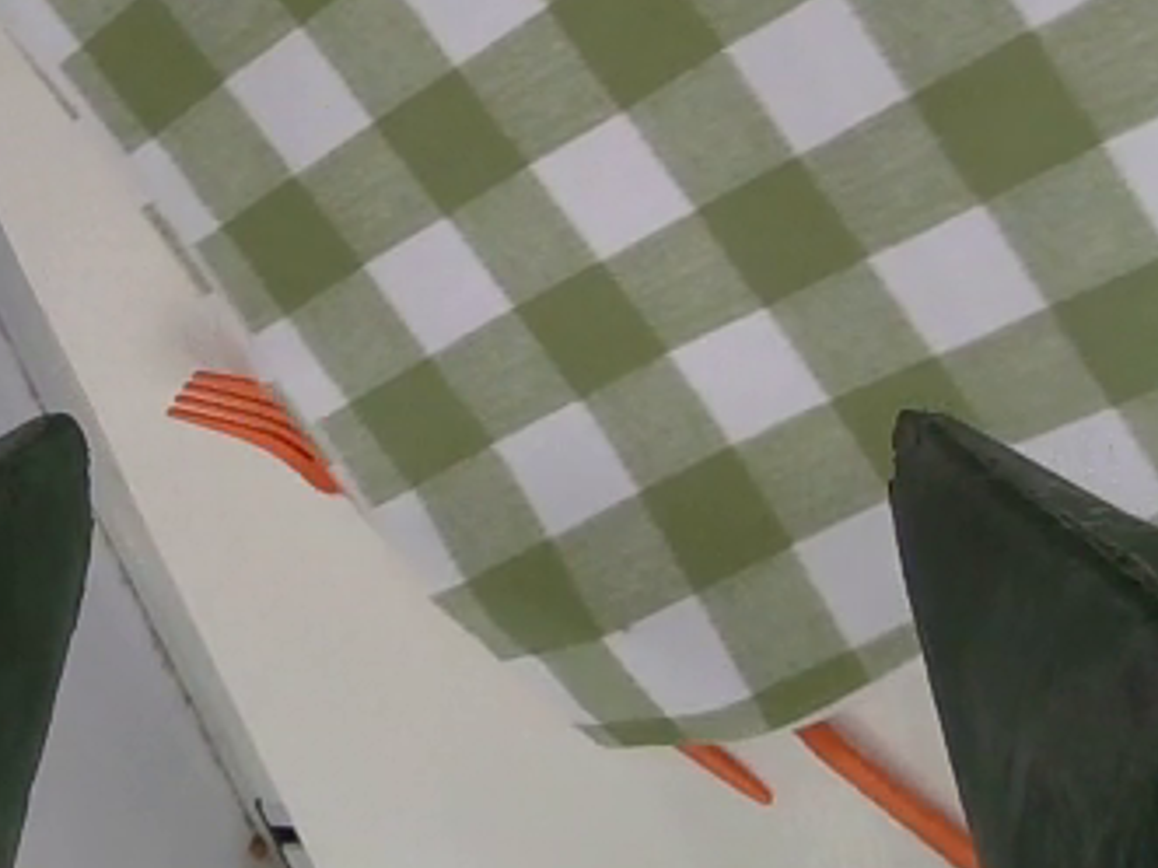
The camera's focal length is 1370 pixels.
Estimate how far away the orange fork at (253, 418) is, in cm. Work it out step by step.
Physical size ≈ 3.7 cm
Endpoints: (185, 383), (319, 452)
Apparent size = √((319 − 185)² + (452 − 383)²) = 151 px
Depth = focal length × physical size / apparent size = 1370 × 3.7 / 151 = 33.6 cm
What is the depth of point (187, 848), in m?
0.481
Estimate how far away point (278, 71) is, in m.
0.293
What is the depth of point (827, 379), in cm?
28.4
